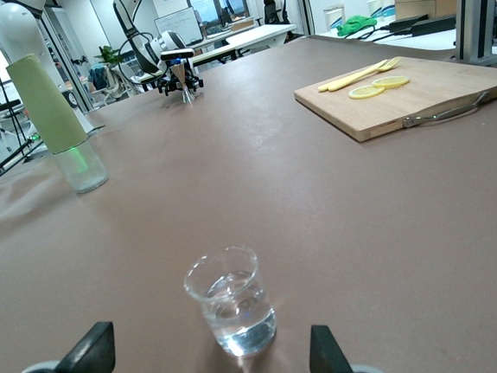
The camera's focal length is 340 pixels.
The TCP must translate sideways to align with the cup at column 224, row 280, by 0.1 inches right.
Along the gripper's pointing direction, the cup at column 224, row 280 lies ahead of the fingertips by 2.9 inches.
